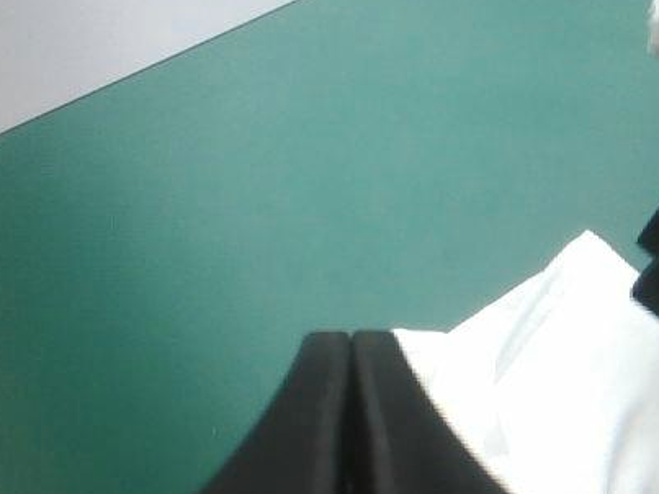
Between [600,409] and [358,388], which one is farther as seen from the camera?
[600,409]

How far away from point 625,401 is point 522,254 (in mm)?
113

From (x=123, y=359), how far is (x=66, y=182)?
0.156 meters

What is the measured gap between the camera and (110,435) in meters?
0.519

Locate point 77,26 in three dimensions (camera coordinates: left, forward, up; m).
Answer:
(0.593, 1.889, 0.519)

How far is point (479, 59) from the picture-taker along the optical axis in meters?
0.631

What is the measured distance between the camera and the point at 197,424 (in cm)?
51.7

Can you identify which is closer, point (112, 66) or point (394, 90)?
point (394, 90)

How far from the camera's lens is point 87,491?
50.5 cm

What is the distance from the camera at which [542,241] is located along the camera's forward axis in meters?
0.549

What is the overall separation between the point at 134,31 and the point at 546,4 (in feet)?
4.561

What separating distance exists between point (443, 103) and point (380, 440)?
0.548 metres

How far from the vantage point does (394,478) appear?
0.264 feet

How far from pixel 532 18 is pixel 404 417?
0.611 meters

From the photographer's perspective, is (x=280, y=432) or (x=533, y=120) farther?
(x=533, y=120)

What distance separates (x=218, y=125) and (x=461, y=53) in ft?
0.664

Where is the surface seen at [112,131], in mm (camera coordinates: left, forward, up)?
(171, 635, 91)

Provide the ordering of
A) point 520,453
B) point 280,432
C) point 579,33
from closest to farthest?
point 280,432 < point 520,453 < point 579,33

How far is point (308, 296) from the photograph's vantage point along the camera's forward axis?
549mm

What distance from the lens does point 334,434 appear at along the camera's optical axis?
0.090 metres

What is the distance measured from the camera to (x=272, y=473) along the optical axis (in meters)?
0.082

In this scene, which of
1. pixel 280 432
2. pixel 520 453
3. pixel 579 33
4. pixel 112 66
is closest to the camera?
pixel 280 432

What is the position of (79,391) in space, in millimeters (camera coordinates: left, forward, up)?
(160, 535, -92)
